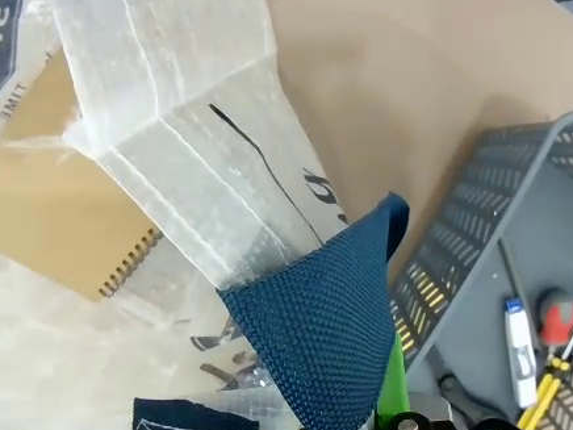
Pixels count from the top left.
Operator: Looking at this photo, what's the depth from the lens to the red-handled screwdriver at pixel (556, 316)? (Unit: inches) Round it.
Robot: It's 13 inches away.
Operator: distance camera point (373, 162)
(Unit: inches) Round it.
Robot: Roughly 13 inches.
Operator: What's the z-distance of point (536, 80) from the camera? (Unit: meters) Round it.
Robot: Estimated at 0.33 meters.
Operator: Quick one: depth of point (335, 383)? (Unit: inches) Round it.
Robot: 4 inches or so.
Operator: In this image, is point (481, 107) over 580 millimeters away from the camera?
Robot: no
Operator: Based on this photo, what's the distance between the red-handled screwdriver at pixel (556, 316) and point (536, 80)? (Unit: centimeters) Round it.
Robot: Best guess: 18 centimeters.
